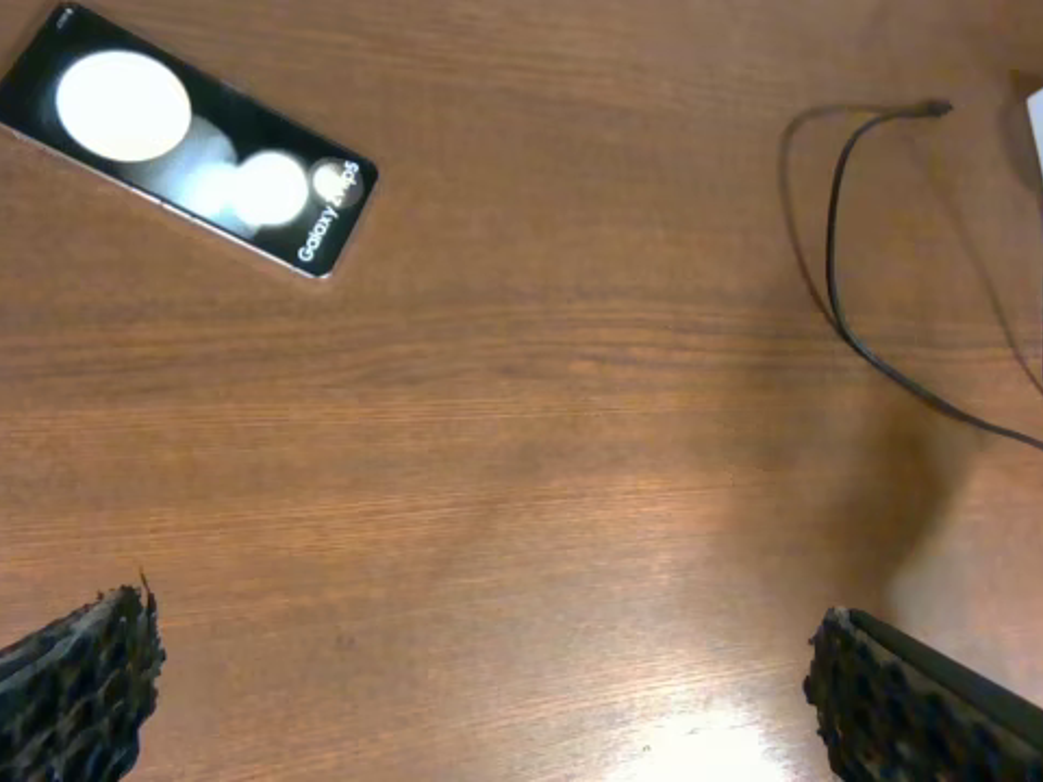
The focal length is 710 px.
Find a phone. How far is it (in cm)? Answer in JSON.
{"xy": [98, 96], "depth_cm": 32.4}
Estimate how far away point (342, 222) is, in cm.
35.1
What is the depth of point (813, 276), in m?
0.449
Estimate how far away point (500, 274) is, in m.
0.379
